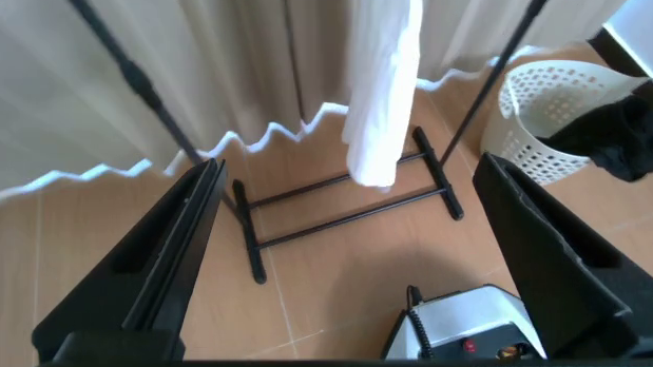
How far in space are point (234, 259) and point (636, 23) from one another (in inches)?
75.54

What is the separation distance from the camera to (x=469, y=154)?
1380 millimetres

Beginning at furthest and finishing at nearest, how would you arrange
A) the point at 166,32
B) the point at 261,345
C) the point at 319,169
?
the point at 319,169
the point at 261,345
the point at 166,32

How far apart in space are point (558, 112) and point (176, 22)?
4.378ft

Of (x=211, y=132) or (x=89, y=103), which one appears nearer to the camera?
(x=89, y=103)

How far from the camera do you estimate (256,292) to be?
117.5cm

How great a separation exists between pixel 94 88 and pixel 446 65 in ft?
4.085

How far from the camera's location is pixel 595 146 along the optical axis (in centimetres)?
101.0

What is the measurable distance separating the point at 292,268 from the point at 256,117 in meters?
0.570

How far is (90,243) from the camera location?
1.241 m

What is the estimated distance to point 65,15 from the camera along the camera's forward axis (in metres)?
0.719

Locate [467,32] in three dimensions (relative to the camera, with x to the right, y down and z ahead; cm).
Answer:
(51.9, -55.5, 125.3)

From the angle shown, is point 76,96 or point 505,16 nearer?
point 76,96

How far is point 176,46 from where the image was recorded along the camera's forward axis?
35.01 inches

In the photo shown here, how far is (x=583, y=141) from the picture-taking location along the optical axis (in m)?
1.072

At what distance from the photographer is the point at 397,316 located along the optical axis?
1.118 m

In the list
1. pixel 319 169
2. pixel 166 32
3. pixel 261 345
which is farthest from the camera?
pixel 319 169

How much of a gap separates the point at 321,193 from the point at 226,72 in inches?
21.74

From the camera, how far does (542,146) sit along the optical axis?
39.73 inches

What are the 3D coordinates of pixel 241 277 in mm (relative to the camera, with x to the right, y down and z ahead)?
(-299, 333, 1200)

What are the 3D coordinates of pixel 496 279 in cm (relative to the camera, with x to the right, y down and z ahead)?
(57.7, 32.8, 115.8)

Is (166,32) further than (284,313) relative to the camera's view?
No

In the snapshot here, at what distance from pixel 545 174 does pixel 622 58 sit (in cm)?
91.3
